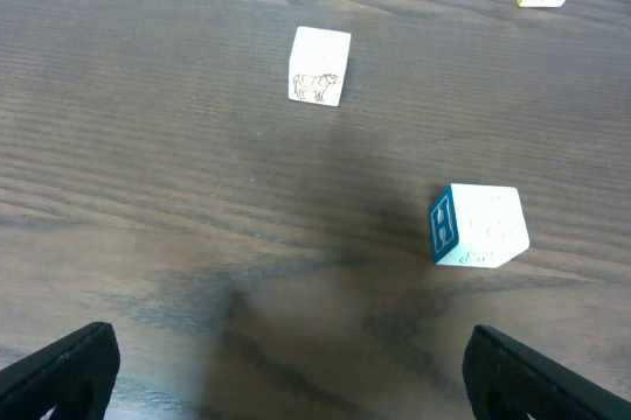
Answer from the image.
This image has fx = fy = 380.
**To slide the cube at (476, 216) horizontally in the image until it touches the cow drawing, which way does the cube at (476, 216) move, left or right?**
Left

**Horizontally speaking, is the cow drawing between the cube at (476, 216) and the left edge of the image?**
Yes

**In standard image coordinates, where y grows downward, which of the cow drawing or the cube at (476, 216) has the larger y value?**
The cube

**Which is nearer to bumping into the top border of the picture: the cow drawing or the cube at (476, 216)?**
The cow drawing

